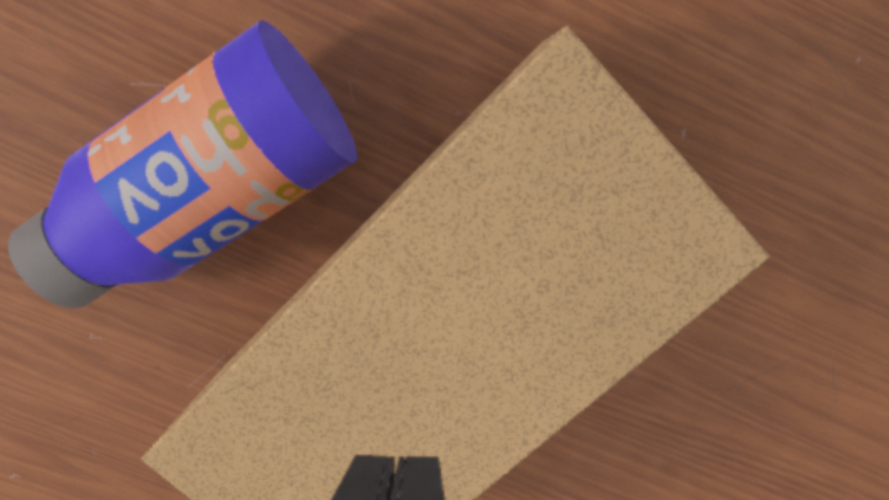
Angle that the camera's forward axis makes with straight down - 14 deg
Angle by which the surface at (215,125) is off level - 10 deg
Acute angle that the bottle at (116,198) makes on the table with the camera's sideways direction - 32 deg
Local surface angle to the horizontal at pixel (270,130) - 11 deg
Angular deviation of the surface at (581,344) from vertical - 90 deg
